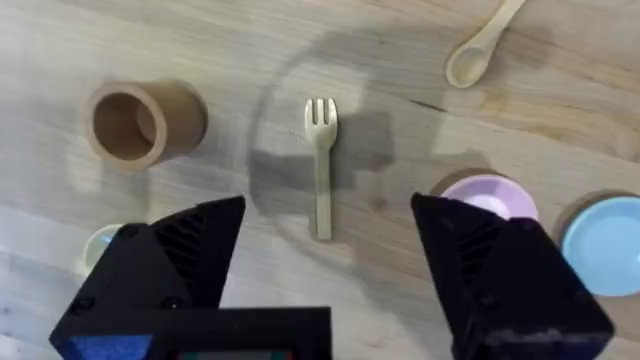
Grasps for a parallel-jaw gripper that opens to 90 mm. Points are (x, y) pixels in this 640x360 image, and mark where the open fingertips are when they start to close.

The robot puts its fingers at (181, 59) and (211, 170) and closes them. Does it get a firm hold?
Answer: No

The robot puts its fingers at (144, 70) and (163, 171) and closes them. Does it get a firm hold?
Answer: Yes

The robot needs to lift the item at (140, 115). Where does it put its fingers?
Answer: [[138, 66], [164, 176]]

